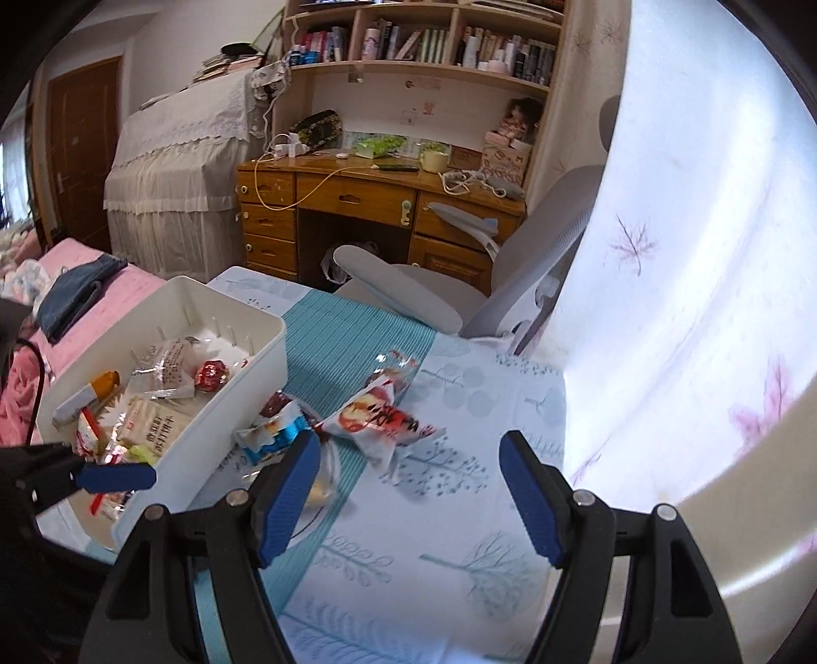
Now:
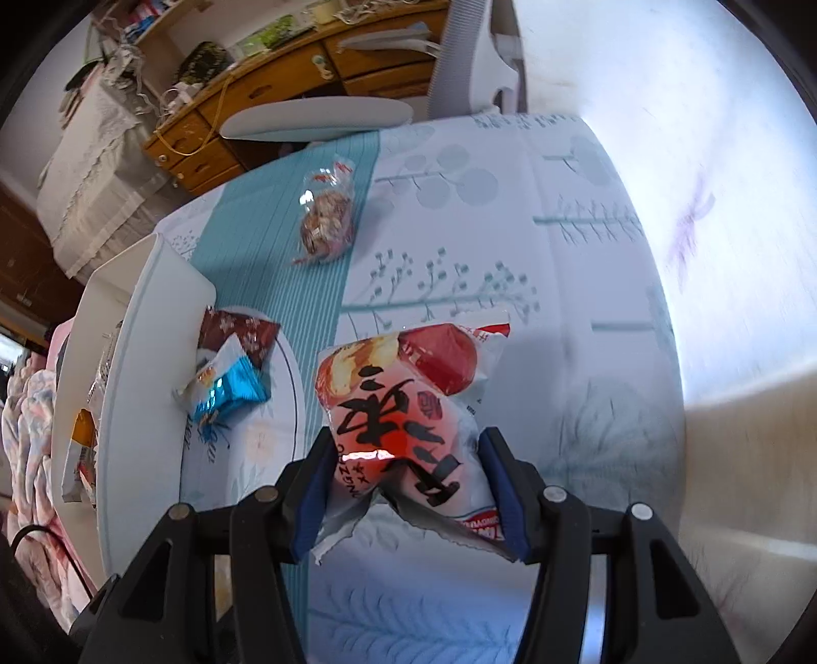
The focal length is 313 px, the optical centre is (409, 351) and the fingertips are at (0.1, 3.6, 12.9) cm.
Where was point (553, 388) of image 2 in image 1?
[480, 526]
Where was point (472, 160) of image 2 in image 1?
[484, 384]
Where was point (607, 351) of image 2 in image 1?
[514, 521]
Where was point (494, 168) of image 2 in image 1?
[493, 396]
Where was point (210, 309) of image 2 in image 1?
[279, 392]
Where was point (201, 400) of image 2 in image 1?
[266, 443]
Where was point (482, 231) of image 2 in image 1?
[472, 435]
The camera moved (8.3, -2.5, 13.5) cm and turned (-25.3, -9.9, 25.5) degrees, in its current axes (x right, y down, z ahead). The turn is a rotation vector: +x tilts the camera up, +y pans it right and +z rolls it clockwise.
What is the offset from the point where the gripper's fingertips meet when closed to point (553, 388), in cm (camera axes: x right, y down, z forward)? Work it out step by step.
Same point in image 1: (480, 526)
Lens distortion: too large to triangulate
Depth ≈ 15.7 cm
Right of the camera ≈ 7.8 cm
Down from the camera ≈ 2.0 cm
From the fingertips = (right, down, depth) − fingertips = (7.8, 2.0, 15.7) − (0.1, 3.6, 12.9) = (7.7, -1.6, 2.8) cm
Between the fingers? no
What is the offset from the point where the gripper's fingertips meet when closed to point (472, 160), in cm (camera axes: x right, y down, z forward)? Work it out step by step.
Same point in image 1: (484, 384)
Lens distortion: too large to triangulate
Depth ≈ 22.4 cm
Right of the camera ≈ 5.3 cm
Down from the camera ≈ -16.1 cm
From the fingertips = (right, down, depth) − fingertips = (5.3, -16.1, 22.4) − (0.1, 3.6, 12.9) = (5.2, -19.7, 9.5) cm
Between the fingers? no
